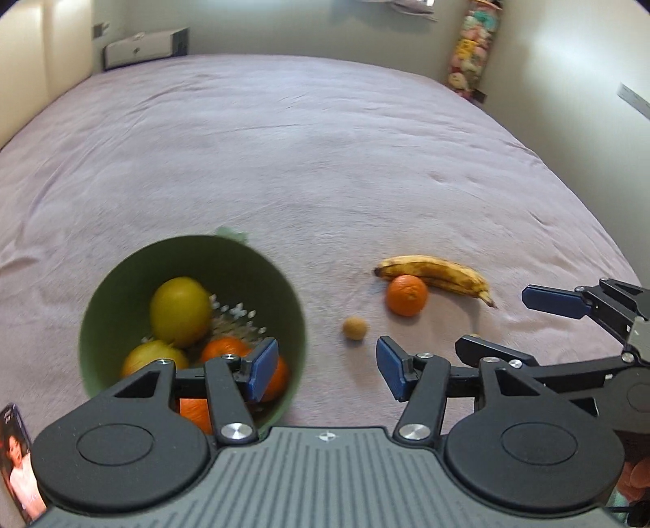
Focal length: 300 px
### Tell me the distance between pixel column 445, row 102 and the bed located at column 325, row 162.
About 0.846 m

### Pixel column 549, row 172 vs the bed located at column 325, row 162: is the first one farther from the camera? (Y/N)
Y

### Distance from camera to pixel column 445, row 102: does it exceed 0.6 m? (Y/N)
Y

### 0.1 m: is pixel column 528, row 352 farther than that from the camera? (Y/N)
Y

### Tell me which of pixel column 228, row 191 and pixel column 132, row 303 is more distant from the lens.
Pixel column 228, row 191

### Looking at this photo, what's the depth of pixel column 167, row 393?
About 0.072 m

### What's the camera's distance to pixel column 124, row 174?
About 0.439 m

